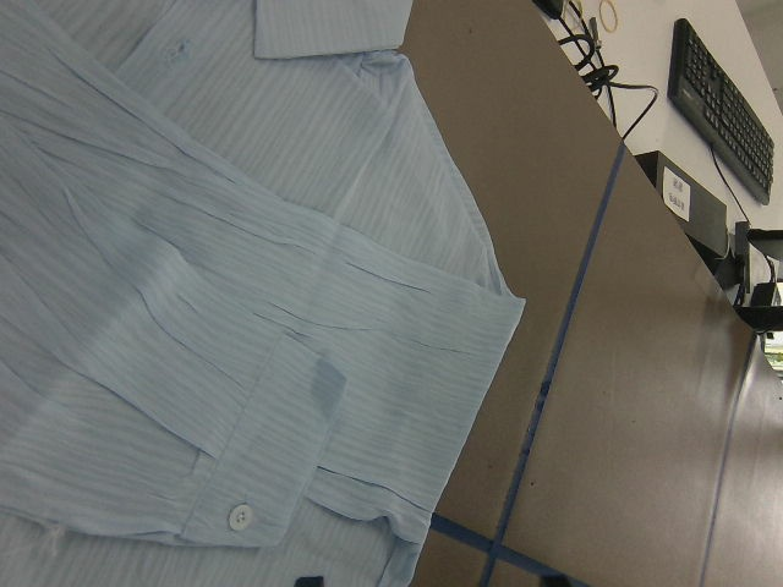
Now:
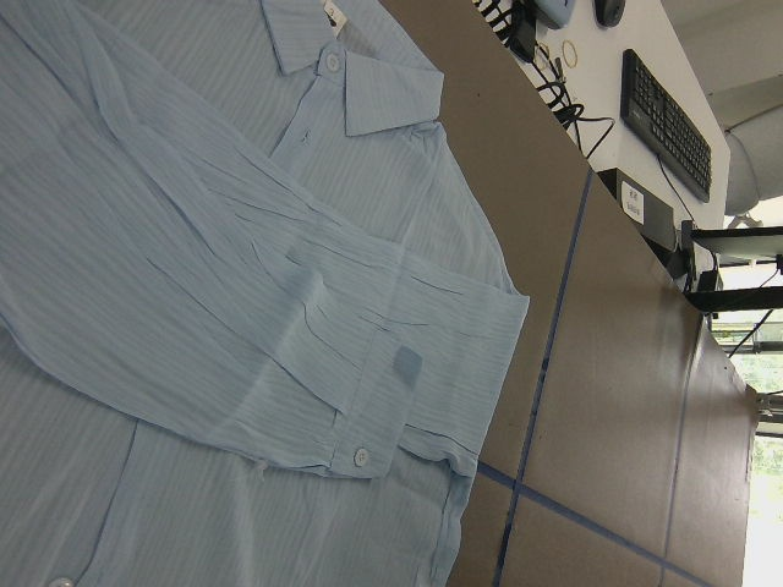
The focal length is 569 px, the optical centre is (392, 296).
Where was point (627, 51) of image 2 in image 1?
[679, 21]
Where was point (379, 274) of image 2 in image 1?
[294, 256]
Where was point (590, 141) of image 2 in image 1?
[628, 118]
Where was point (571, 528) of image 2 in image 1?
out of view
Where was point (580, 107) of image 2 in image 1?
[614, 68]
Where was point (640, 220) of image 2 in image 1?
[685, 216]
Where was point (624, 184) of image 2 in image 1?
[667, 171]
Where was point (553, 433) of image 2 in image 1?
[551, 478]
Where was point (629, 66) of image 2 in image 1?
[681, 38]
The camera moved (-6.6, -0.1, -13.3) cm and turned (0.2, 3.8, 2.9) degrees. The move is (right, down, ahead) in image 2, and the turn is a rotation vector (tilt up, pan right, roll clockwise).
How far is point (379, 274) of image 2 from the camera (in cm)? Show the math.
In image 1: (294, 256)
Lens distortion: small
With the camera's turn undone = (294, 256) rotated by (-0.2, -3.8, -2.9) degrees = (253, 263)
Shift in x = 253 − 379 = -126 px
Pixels from centre = 253 − 392 = -139 px
Depth = (focal length × move right − pixels from centre × move ahead) ÷ shift = (569 × (-6.6) − (-139) × (-13.3)) ÷ (-126) = (-3755.4 − 1848.7) ÷ (-126) = -5604.1 ÷ (-126) = 44.5 cm
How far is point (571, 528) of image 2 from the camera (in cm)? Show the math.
In image 1: out of view, so can't triangulate
Estimated depth ≈ 63.4 cm
